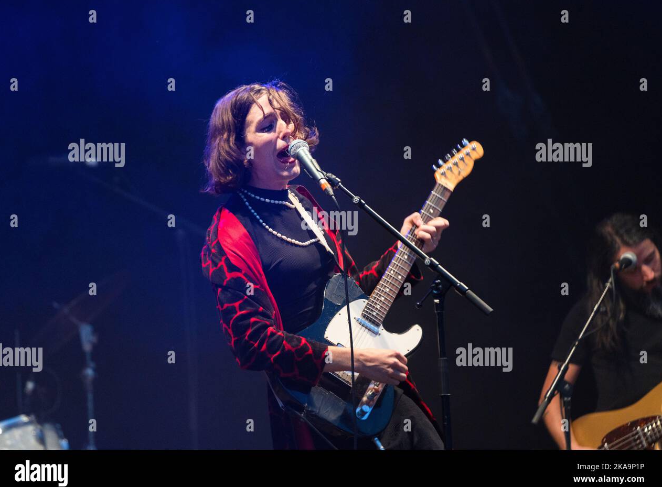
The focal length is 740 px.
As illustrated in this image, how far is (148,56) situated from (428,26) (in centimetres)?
137

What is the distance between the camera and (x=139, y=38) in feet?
11.6

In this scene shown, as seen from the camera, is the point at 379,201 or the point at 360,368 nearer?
the point at 360,368

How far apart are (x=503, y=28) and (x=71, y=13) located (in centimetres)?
209

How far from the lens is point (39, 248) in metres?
3.54

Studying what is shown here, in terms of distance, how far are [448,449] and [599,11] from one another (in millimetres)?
2292

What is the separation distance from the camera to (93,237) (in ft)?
11.6

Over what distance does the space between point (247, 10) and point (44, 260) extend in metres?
1.55

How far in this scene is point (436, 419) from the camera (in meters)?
3.66

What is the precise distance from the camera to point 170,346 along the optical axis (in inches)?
140

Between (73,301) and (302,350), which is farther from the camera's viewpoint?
(73,301)

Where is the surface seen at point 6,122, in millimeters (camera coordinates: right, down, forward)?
(-1549, -578, 3546)

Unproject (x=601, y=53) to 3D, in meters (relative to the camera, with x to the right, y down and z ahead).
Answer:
(1.34, -0.94, 3.69)

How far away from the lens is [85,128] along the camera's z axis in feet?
11.6

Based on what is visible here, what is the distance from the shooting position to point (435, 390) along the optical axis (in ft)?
12.1

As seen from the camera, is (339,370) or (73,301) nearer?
(339,370)

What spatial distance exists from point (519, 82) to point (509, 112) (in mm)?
156

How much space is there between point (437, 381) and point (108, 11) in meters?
2.40

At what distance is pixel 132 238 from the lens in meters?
3.56

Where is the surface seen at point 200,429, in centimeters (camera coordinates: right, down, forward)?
(-62, 89, 353)

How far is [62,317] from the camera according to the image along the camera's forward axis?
3.49 metres
